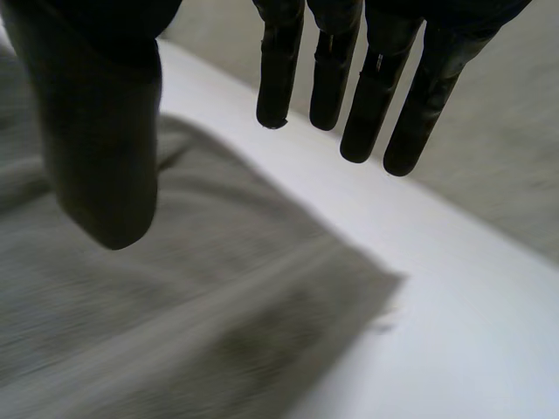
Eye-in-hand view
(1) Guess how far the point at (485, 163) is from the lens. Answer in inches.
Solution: Somewhere near 24.4 inches.
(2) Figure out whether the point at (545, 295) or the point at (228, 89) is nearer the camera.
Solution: The point at (545, 295) is closest.
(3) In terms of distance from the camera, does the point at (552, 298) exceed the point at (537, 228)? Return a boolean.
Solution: false
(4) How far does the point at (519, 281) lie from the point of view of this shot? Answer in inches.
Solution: It's about 19.6 inches away.
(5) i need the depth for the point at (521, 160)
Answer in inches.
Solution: Somewhere near 23.1 inches.
